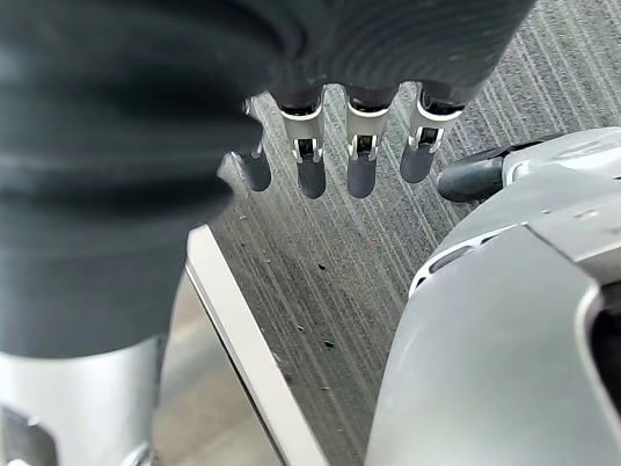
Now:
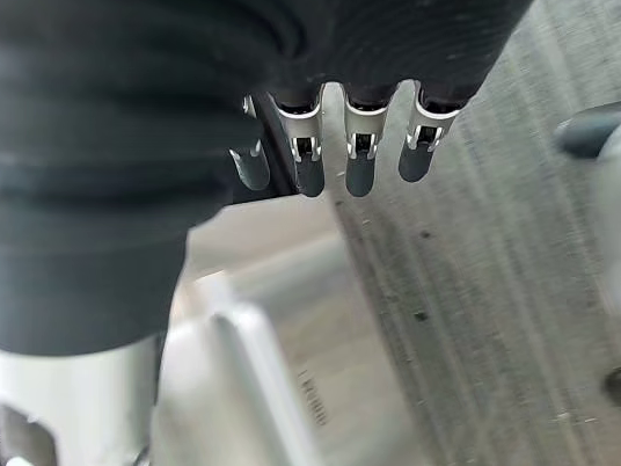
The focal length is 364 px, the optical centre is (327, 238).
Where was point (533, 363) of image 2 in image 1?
hidden
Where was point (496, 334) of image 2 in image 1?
hidden
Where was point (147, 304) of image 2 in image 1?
on the gripper
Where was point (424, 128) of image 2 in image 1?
on the gripper
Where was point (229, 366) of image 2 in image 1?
hidden
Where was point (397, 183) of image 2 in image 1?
[292, 222]
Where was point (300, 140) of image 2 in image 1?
on the gripper
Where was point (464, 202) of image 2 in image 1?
[349, 234]
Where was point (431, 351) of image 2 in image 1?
[343, 377]
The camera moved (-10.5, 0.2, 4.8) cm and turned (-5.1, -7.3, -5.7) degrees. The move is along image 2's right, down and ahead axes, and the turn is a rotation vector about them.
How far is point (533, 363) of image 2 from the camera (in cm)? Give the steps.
Same point in image 1: hidden, so can't triangulate
Estimated depth ≈ 65.2 cm
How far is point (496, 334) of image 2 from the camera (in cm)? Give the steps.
Same point in image 1: hidden, so can't triangulate
Estimated depth ≈ 67.1 cm
